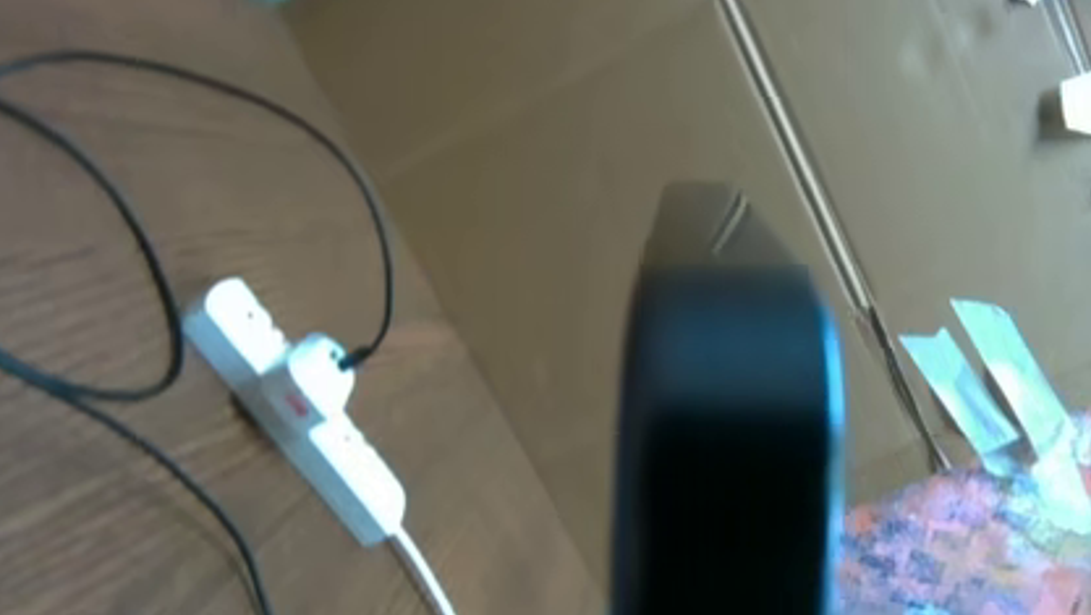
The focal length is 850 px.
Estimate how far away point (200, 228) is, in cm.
60.2
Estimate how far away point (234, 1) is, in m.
0.831
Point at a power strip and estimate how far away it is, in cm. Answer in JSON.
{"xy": [289, 383], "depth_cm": 53.7}
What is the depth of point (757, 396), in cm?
5.1
